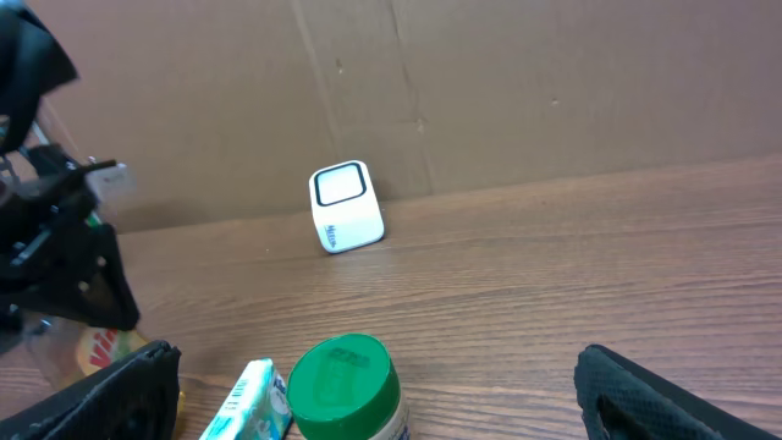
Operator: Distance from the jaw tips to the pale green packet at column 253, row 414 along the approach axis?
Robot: The pale green packet at column 253, row 414 is 12.1 centimetres ahead.
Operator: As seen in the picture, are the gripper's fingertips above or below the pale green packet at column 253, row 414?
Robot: The gripper's fingertips appear above the pale green packet at column 253, row 414 in the picture.
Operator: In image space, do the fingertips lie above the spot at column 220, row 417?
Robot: Yes.
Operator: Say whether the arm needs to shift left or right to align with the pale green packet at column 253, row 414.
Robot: From what I can see, left.
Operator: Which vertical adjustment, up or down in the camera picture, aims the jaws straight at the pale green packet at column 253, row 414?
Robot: Down, toward the pale green packet at column 253, row 414.
